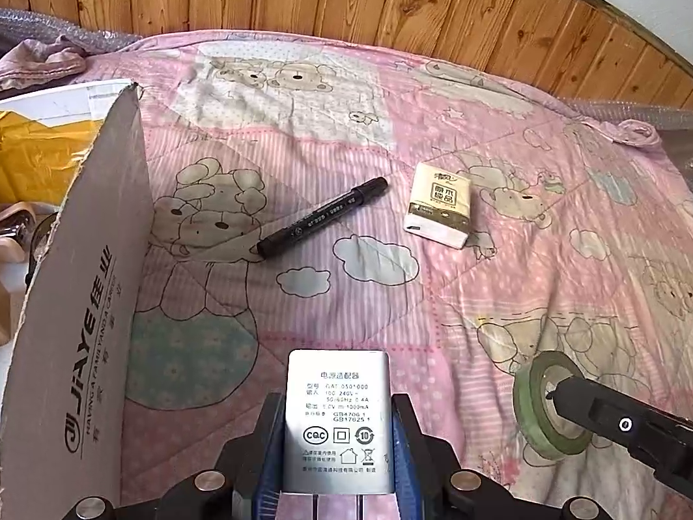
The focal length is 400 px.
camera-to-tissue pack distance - 31.8 cm
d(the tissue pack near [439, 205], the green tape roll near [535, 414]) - 21.5 cm
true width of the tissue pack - 5.5 cm
